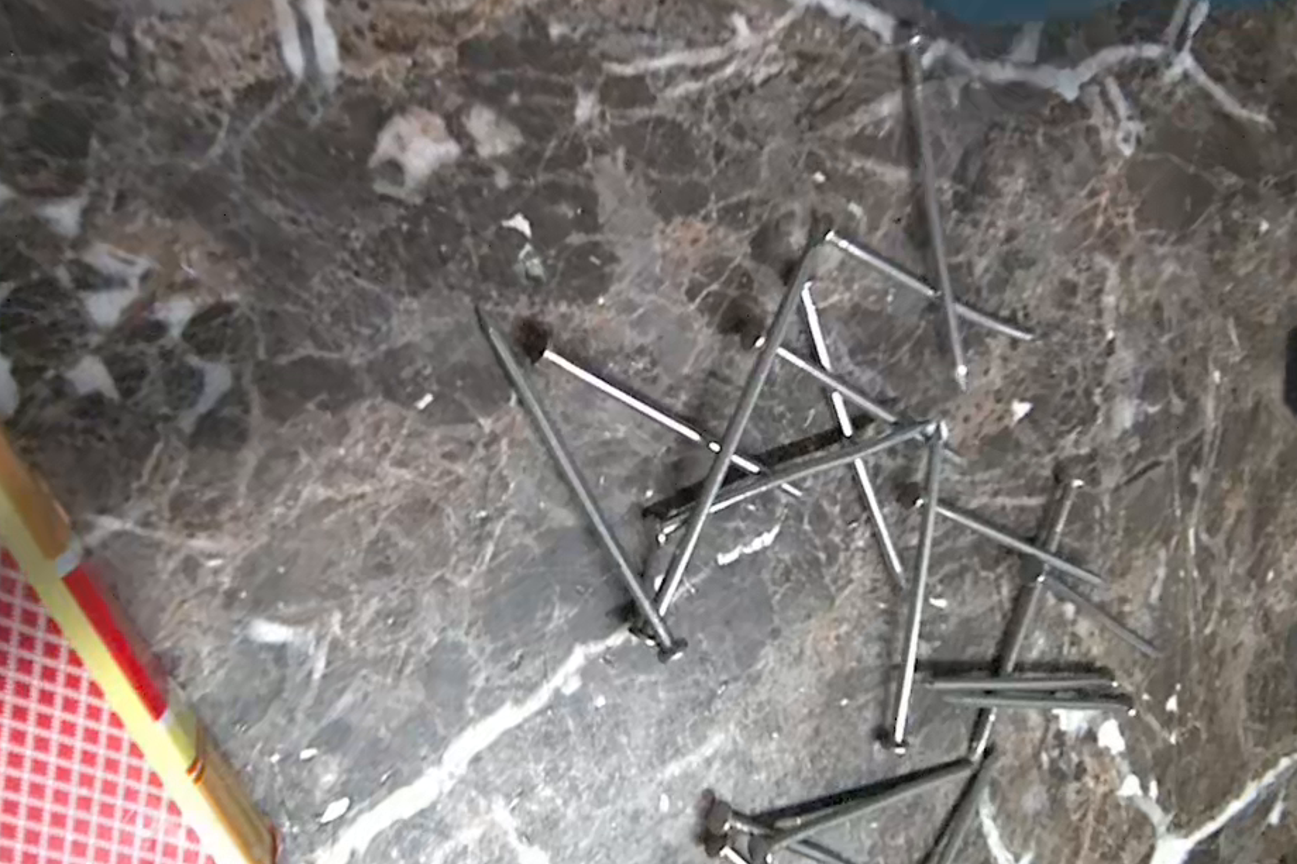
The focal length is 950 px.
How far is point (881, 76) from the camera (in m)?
0.212
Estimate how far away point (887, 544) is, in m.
0.225
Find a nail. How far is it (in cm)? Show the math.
Position in the image: (543, 426)
Edges: (475, 305), (674, 656)
Size in the image = sqrt((674 - 475)^2 + (656 - 305)^2) = 403 px
Physical size ≈ 7.8 cm
Distance from the camera = focal length * physical size / size in the image = 950 * 7.8 / 403 = 18.4 cm
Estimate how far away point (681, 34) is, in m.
0.188
